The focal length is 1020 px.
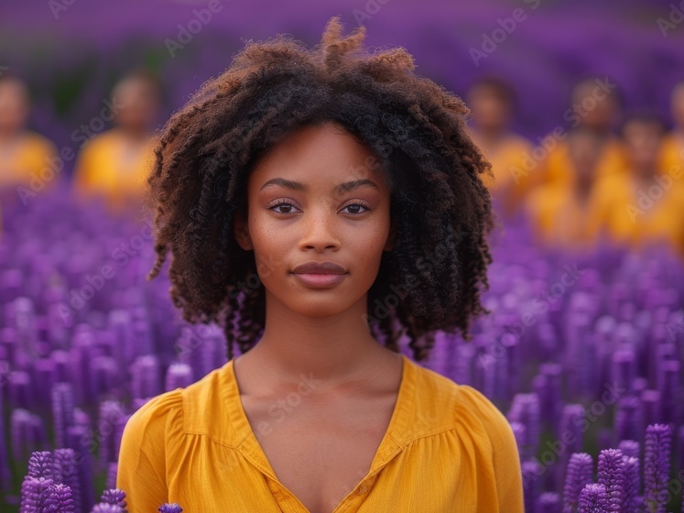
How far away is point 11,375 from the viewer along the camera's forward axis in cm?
339

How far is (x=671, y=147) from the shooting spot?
6.81 metres

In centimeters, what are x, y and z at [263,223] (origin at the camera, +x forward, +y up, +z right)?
(217, 7, -17)

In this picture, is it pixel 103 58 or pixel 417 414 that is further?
pixel 103 58

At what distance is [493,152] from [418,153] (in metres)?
5.54

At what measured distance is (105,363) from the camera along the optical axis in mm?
3446

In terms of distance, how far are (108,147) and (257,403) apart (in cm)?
581

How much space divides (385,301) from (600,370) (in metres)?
1.36

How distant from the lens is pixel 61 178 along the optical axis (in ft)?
26.7

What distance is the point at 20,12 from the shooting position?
7227 mm

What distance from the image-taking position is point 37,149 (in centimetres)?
774

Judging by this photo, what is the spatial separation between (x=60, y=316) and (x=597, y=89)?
427 centimetres

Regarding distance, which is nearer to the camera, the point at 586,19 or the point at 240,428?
the point at 240,428

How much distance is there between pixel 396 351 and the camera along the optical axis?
271 cm

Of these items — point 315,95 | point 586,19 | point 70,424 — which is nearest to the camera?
point 315,95

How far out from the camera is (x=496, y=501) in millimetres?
2275

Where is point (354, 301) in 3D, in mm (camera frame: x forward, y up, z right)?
(2252, -100, 28)

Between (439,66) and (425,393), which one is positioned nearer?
(425,393)

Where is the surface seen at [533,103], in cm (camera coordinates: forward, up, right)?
(751, 111, 140)

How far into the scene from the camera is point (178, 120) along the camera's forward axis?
2409 millimetres

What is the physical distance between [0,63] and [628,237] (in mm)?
4587

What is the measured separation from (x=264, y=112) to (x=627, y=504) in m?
1.21

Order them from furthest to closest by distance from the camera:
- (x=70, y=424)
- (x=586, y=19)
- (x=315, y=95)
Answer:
(x=586, y=19) > (x=70, y=424) > (x=315, y=95)
